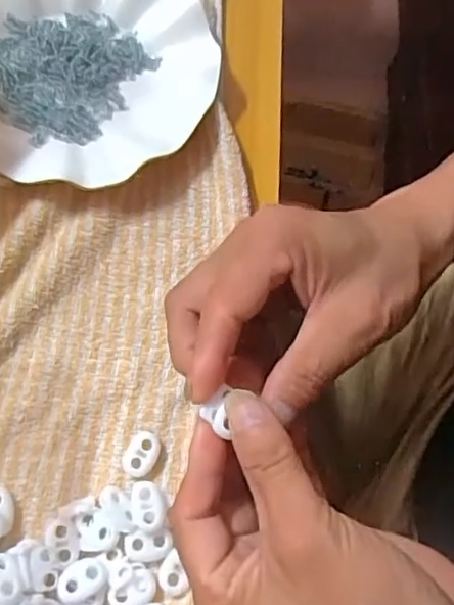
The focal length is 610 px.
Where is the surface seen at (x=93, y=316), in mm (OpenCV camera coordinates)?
(-75, 7, 326)

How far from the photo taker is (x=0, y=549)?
27.5 centimetres

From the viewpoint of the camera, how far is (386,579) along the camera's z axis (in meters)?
0.222

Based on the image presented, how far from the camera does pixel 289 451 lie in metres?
0.245

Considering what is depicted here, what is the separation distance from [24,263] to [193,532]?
171 mm

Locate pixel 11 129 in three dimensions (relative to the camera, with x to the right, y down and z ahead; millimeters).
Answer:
(-133, -106, 348)

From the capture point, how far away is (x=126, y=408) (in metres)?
0.313

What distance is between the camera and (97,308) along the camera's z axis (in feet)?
1.079

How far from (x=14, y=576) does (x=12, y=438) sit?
6.3 centimetres

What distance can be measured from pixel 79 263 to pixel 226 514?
15.2 cm

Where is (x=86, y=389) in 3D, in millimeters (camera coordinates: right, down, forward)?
(-76, 45, 313)

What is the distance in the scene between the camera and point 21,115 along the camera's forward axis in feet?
1.163

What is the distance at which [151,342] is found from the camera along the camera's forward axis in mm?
328

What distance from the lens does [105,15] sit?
1.290ft

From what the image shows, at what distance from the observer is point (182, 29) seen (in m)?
0.386

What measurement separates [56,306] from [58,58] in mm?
167
